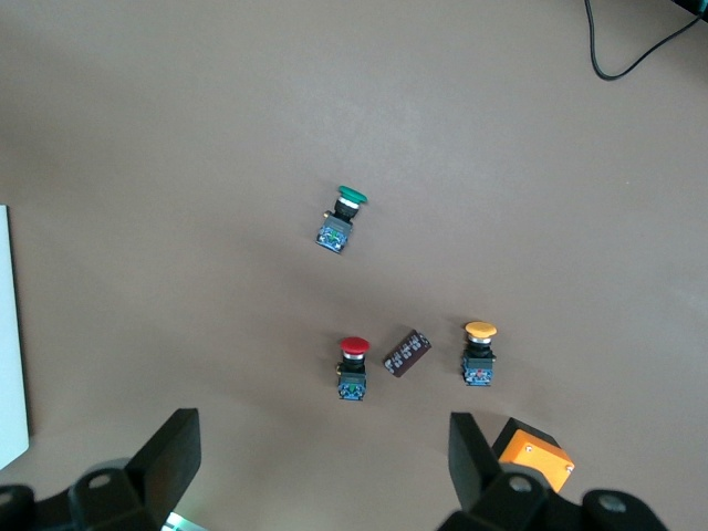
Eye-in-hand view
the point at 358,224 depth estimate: 55 centimetres
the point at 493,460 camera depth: 12 centimetres
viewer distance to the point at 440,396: 59 centimetres
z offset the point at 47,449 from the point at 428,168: 8 centimetres
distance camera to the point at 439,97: 52 centimetres
